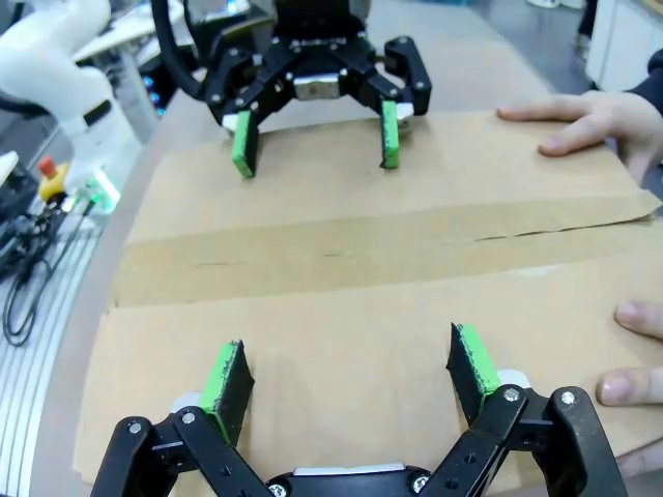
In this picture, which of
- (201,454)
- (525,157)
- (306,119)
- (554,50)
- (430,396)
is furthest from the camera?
(554,50)

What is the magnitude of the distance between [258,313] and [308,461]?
68mm

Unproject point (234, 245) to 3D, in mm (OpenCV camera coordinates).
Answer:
(-50, -5, 188)

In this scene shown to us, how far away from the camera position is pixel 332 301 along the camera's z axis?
162mm

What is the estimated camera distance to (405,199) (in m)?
0.210

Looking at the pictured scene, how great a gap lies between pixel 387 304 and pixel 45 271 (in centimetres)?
66.0

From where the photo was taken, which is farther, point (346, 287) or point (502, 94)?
point (502, 94)

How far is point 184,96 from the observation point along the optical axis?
54.4cm

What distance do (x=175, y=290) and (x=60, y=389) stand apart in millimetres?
219

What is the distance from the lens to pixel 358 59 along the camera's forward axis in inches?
9.10

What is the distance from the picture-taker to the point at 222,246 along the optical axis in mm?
189

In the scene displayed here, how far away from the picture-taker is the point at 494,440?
7.9 centimetres

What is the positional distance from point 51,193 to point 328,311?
2.563 ft

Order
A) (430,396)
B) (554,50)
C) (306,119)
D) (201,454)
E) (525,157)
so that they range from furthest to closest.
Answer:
1. (554,50)
2. (306,119)
3. (525,157)
4. (430,396)
5. (201,454)

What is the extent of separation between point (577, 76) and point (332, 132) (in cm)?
266.4

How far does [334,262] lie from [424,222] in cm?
5.7

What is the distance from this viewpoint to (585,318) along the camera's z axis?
0.140 metres

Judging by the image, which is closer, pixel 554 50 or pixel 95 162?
pixel 95 162

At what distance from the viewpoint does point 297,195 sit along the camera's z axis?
0.221 meters

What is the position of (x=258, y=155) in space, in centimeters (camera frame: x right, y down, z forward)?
(-5.1, -6.9, 25.0)

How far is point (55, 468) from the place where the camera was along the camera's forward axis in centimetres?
21.7

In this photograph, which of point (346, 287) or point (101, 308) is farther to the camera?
point (101, 308)

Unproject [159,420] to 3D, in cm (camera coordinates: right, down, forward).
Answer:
(-7.1, 6.7, 13.3)
